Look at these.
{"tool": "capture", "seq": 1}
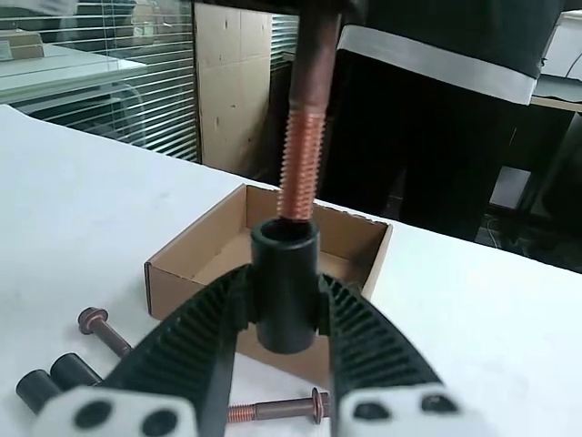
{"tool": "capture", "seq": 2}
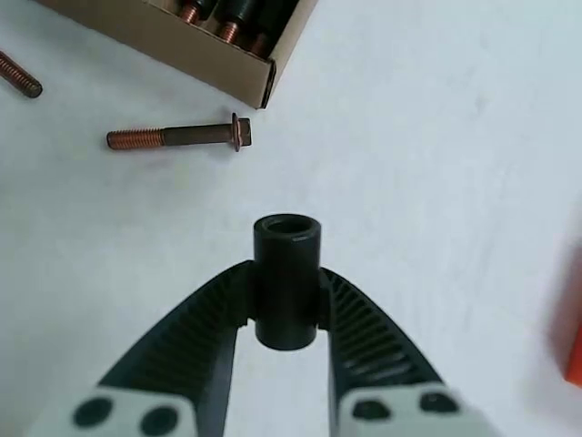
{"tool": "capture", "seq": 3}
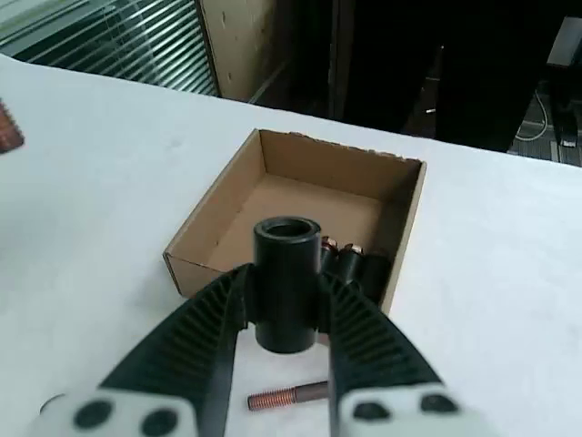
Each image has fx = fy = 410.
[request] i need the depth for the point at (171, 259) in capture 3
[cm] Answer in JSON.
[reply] {"answer_cm": 28}
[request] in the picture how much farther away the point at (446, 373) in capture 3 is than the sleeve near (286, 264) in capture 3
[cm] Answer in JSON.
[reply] {"answer_cm": 15}
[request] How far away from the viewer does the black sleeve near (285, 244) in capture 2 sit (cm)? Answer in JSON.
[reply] {"answer_cm": 12}
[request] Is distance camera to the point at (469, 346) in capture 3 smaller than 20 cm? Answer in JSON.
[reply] {"answer": false}
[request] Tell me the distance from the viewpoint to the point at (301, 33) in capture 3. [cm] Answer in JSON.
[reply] {"answer_cm": 147}
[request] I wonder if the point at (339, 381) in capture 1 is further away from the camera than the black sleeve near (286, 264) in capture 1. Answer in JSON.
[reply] {"answer": false}
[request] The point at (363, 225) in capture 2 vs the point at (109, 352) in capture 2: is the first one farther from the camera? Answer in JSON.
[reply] {"answer": true}
